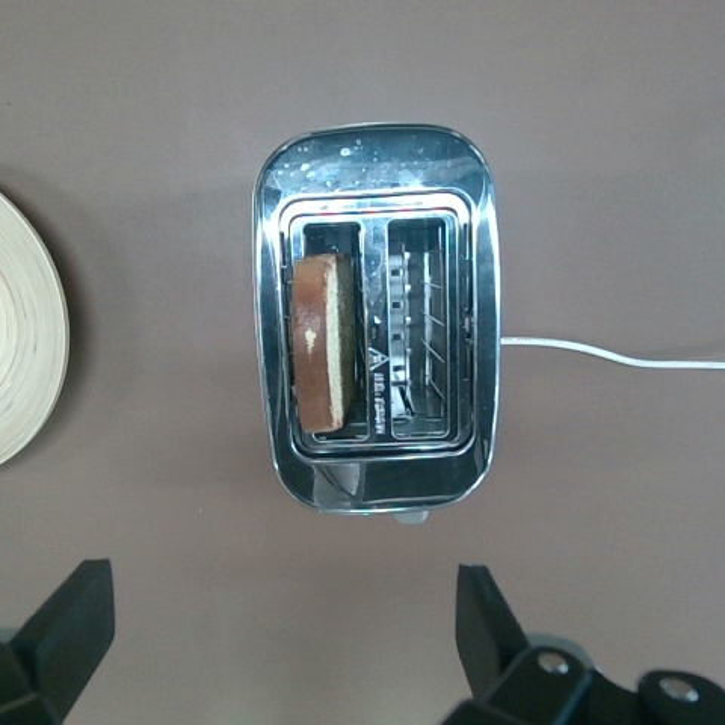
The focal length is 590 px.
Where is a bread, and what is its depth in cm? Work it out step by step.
Position in the image: (323, 317)
Endpoints: (323, 254), (323, 431)
Apparent size = 431 − 254 = 177 px
True size ≈ 10.2 cm
Distance from the camera = focal length × true size / apparent size = 590 × 10.2 / 177 = 34.0 cm
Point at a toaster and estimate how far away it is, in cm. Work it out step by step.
Position in the image: (388, 197)
Endpoints: (376, 124), (376, 512)
Apparent size = 512 − 124 = 388 px
True size ≈ 24.8 cm
Distance from the camera = focal length × true size / apparent size = 590 × 24.8 / 388 = 37.7 cm
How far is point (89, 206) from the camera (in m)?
0.54
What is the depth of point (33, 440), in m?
0.58
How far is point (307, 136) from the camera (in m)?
0.36
